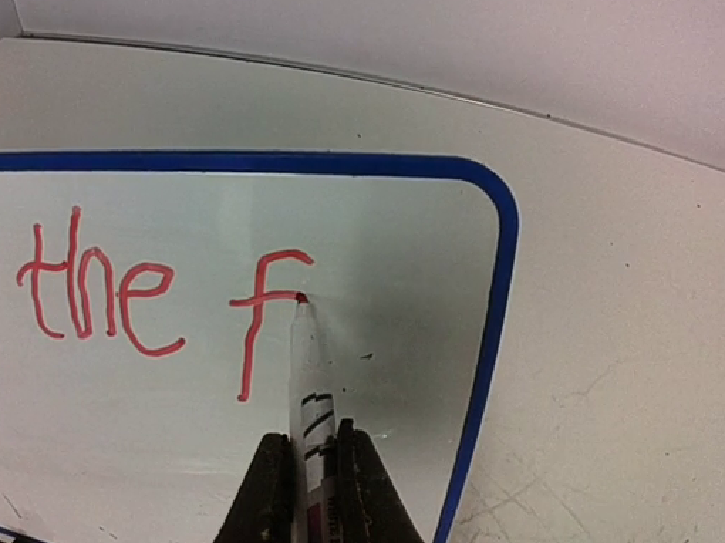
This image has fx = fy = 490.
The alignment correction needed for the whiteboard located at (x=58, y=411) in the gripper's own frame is 10.2 centimetres left and 5.7 centimetres down.
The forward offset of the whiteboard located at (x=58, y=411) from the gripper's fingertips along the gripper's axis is 5.1 centimetres.
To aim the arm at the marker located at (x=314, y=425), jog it 0.2 centimetres left and 0.9 centimetres up.
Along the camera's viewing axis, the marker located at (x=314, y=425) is 9.1 centimetres out.
